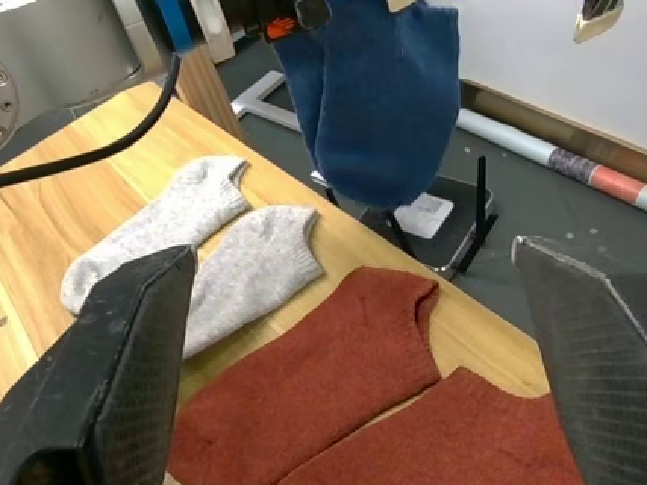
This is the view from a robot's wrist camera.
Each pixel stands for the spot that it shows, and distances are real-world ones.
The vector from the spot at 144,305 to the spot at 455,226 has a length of 44.4 in.
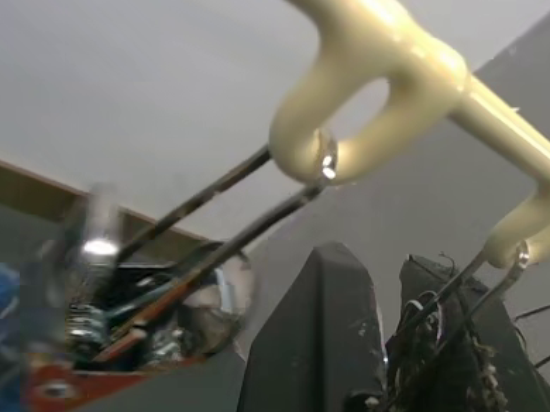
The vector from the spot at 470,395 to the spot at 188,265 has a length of 2.2 in.
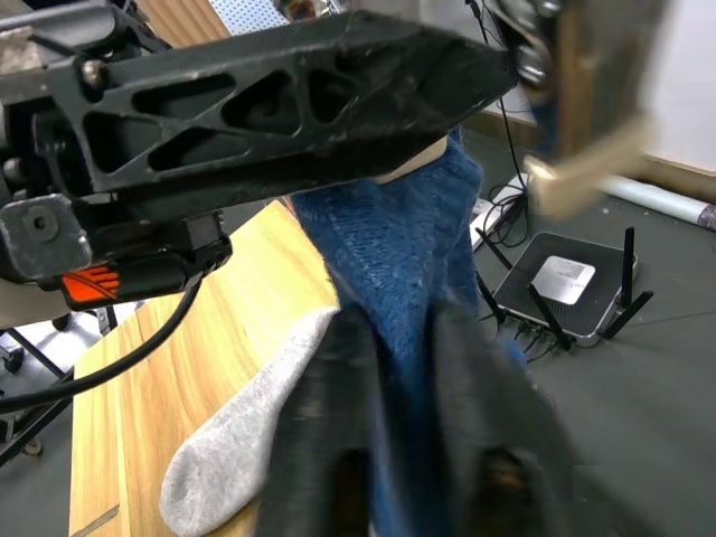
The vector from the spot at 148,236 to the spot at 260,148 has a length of 1.3 in.
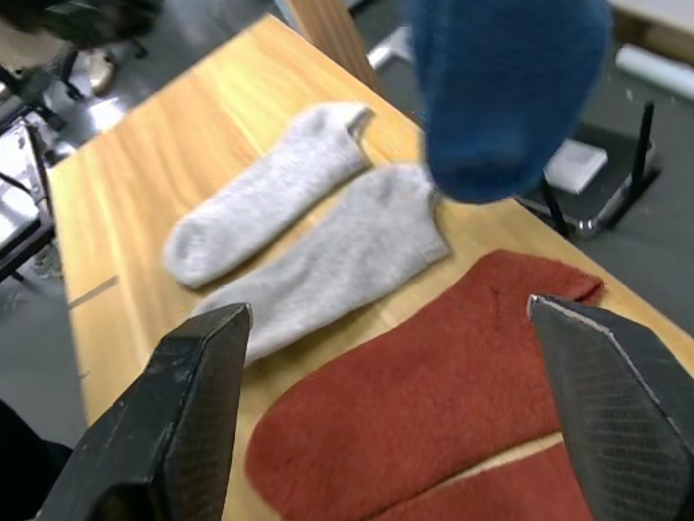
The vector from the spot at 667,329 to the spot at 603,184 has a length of 32.4 in.
